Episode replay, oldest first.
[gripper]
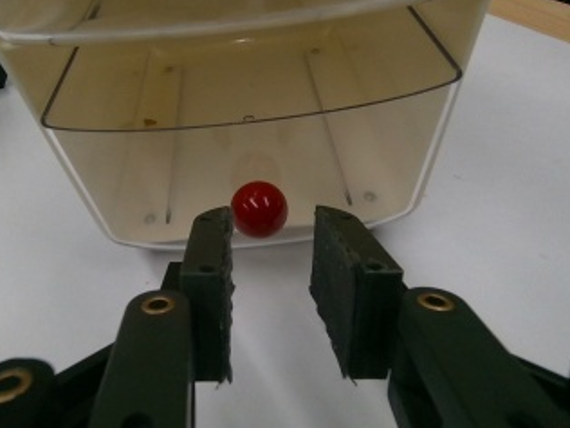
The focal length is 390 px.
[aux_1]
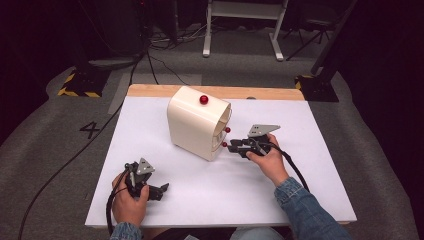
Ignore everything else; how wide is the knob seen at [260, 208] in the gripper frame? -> 0.014 m
